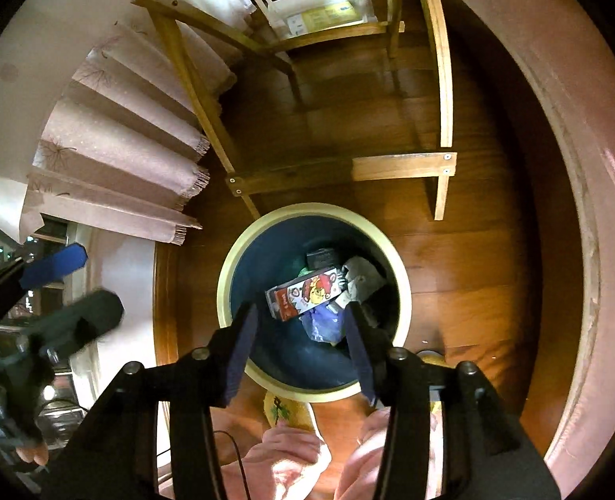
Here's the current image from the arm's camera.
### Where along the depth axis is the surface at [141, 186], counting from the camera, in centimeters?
approximately 46 centimeters

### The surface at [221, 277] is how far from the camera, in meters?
approximately 0.31 meters

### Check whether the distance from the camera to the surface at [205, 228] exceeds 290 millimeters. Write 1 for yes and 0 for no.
1

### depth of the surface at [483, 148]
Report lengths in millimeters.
approximately 425 millimeters

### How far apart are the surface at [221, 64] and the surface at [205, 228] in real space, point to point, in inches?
approximately 21 inches

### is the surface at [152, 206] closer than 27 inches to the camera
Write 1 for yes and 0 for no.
1

